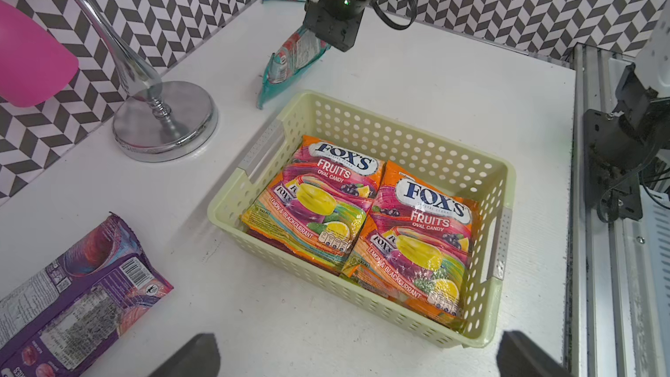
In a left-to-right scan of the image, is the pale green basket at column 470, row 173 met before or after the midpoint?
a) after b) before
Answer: a
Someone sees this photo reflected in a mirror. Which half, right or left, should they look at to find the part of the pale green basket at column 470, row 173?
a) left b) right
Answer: a
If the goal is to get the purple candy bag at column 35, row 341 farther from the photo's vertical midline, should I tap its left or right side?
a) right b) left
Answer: a
